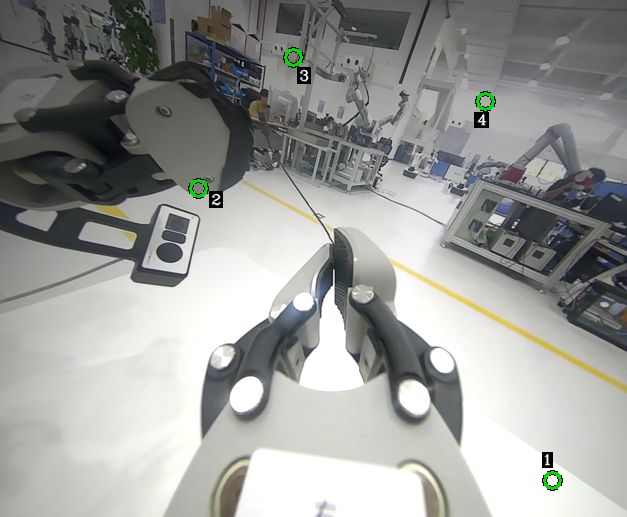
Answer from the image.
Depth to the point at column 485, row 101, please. roughly 5.27 m
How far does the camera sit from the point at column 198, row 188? roughly 0.13 m
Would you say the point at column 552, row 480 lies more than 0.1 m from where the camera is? yes
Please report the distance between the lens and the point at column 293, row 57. roughly 4.73 m
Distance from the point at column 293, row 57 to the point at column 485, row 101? roughly 4.60 m
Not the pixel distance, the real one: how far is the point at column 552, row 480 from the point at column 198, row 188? roughly 0.54 m
